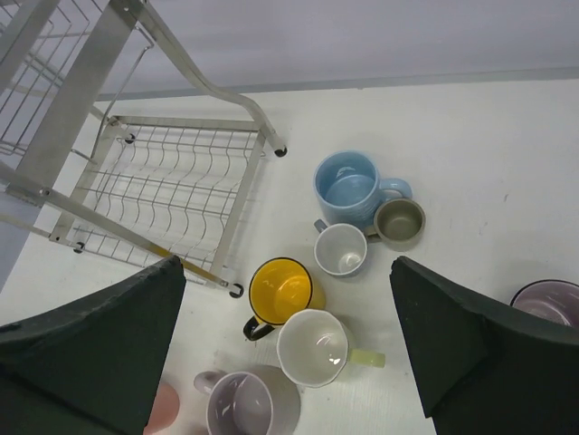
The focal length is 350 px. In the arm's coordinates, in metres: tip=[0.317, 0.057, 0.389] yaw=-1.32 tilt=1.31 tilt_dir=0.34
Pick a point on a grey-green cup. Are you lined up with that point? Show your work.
Grey-green cup: pixel (399, 219)
Spot straight below the gripper: (378, 338)
Gap right in the picture ≈ 0.046 m
Gap up in the picture ≈ 0.165 m
Picture right, in the arm's axes = (cos(yaw), sin(yaw)) = (cos(-1.32), sin(-1.32)) = (0.248, -0.969)
Picture up, in the arm's axes = (-sin(yaw), cos(yaw)) = (0.969, 0.248)
Move = gap right × picture right + gap up × picture up = 0.046 × (0.248, -0.969) + 0.165 × (0.969, 0.248) = (0.171, -0.004) m
Goal = tip + move = (0.317, 0.057) + (0.171, -0.004) = (0.488, 0.053) m
Length of the move = √(0.171² + (-0.004)²) = 0.171 m
Lined up (within 0.02 m)? 0.171 ≥ 0.02, so no
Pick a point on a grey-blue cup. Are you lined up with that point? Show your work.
Grey-blue cup: pixel (350, 189)
Spot straight below the gripper: (378, 338)
Gap right in the picture ≈ -0.022 m
Gap up in the picture ≈ 0.227 m
Picture right, in the arm's axes = (cos(yaw), sin(yaw)) = (cos(-1.32), sin(-1.32)) = (0.248, -0.969)
Picture up, in the arm's axes = (-sin(yaw), cos(yaw)) = (0.969, 0.248)
Move = gap right × picture right + gap up × picture up = -0.022 × (0.248, -0.969) + 0.227 × (0.969, 0.248) = (0.215, 0.078) m
Goal = tip + move = (0.317, 0.057) + (0.215, 0.078) = (0.532, 0.135) m
Length of the move = √(0.215² + 0.078²) = 0.229 m
Lined up (within 0.02 m)? 0.229 ≥ 0.02, so no
